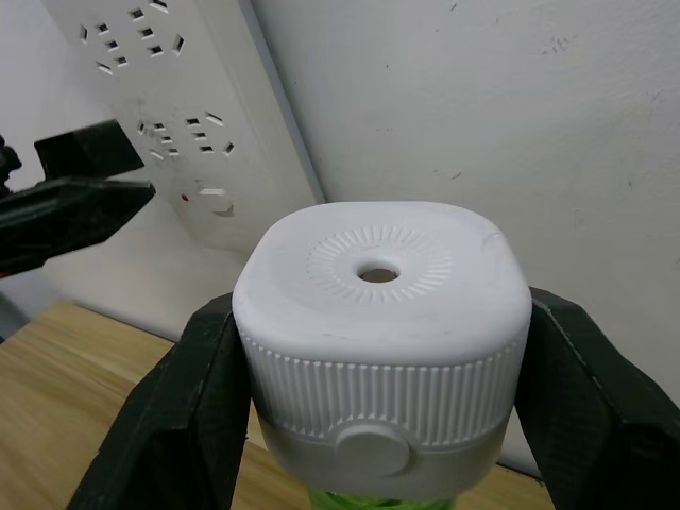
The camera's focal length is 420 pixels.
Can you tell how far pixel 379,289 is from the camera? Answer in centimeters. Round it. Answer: Approximately 8 centimeters.
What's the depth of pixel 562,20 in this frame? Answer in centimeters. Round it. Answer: It's about 12 centimeters away.
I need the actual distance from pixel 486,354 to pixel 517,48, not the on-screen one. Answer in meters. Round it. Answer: They're about 0.10 meters apart.
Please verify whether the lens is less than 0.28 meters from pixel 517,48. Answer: yes
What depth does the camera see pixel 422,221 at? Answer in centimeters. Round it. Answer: 10 centimeters, roughly.
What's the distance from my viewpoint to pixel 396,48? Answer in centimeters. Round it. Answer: 14 centimeters.
